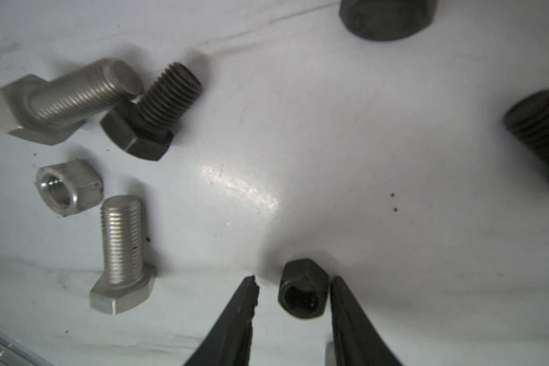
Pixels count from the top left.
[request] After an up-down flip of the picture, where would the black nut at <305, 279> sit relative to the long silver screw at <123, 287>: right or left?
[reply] right
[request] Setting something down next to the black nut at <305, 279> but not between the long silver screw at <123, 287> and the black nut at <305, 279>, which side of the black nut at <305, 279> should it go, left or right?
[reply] right
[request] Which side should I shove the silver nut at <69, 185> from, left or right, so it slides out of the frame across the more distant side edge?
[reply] left
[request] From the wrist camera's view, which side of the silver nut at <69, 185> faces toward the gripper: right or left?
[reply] right
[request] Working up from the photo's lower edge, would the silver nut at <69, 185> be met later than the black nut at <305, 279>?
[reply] yes
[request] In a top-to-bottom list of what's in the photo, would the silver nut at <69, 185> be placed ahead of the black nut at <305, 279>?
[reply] yes
